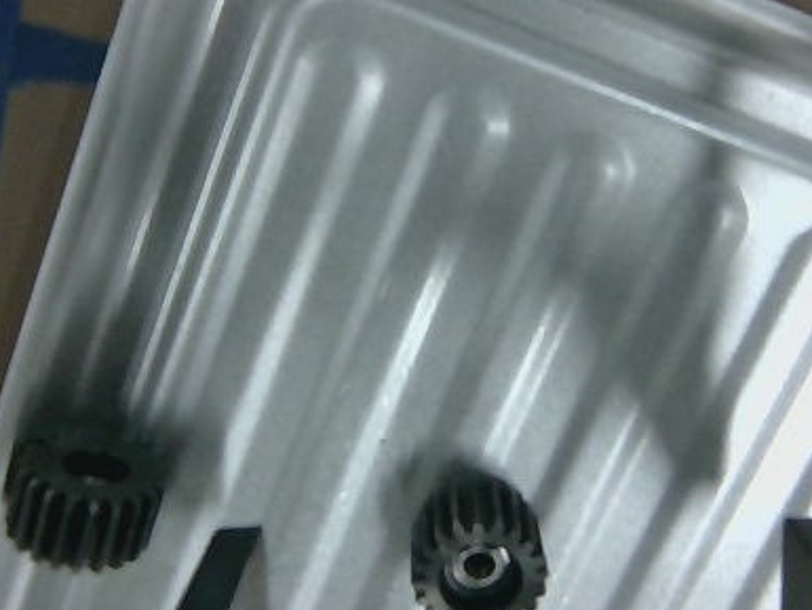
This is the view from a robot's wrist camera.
[request] What's the distance to the gear seen at x=477, y=560 from the camera position? Round it. Spell it out.
[reply] sixteen centimetres
